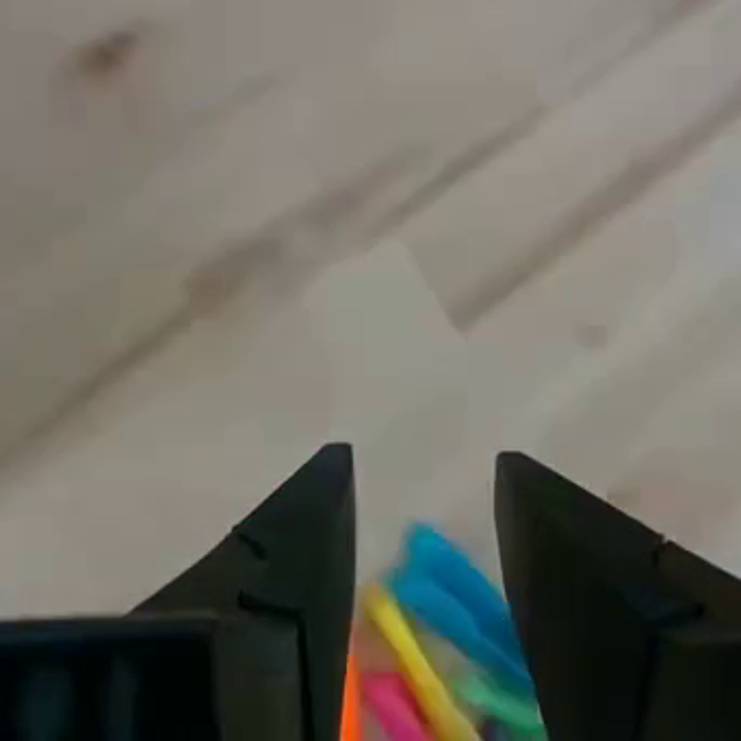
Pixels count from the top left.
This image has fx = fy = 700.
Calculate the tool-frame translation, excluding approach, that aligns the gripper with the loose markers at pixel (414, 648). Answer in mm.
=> Go 5 mm right and 123 mm down.
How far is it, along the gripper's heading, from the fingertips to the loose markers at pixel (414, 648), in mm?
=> 98 mm more.
